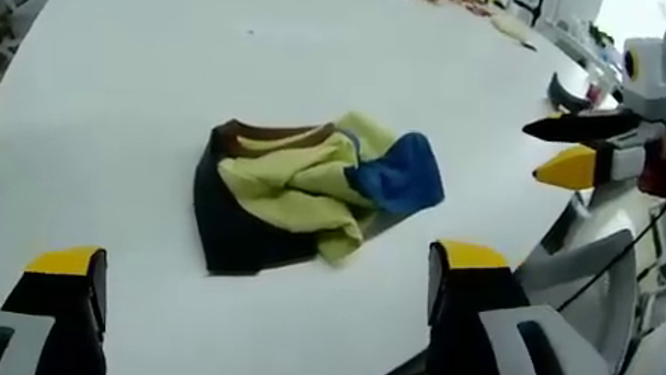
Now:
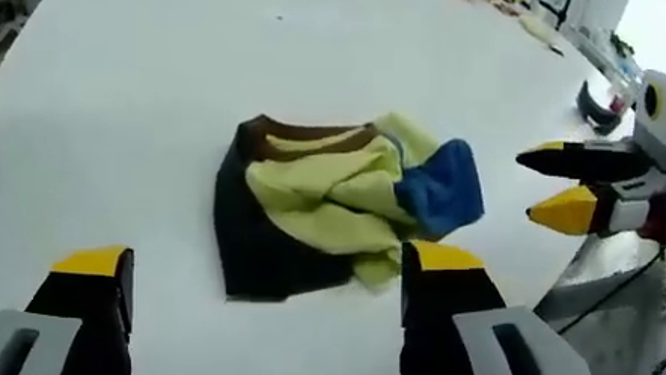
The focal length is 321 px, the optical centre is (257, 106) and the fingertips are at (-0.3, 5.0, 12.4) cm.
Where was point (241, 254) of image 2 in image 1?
[219, 235]
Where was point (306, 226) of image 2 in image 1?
[273, 210]
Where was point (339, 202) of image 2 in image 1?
[300, 188]
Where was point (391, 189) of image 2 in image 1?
[341, 173]
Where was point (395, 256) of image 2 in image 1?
[352, 232]
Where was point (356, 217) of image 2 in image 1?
[315, 200]
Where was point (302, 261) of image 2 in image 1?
[272, 240]
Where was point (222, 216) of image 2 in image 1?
[201, 205]
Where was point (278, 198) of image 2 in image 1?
[247, 187]
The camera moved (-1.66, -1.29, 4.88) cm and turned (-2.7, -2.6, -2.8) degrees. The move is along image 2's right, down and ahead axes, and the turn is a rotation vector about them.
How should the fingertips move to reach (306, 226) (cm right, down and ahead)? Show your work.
Match in image 1: (273, 210)
Lens distortion: too large to triangulate
Estimated depth ≈ 25.0 cm
Right of the camera ≈ 4.1 cm
Down from the camera ≈ 9.9 cm
From the fingertips = (right, down, depth) − fingertips = (4.1, 9.9, 25.0) − (-0.3, 5.0, 12.4) = (4.4, 4.9, 12.6) cm
Between the fingers? no
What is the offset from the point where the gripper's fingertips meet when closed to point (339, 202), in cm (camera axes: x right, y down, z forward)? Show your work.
Match in image 1: (300, 188)
Lens distortion: too large to triangulate
Estimated depth ≈ 25.5 cm
Right of the camera ≈ 6.9 cm
Down from the camera ≈ 8.0 cm
From the fingertips = (right, down, depth) − fingertips = (6.9, 8.0, 25.5) − (-0.3, 5.0, 12.4) = (7.2, 3.0, 13.1) cm
Between the fingers? no
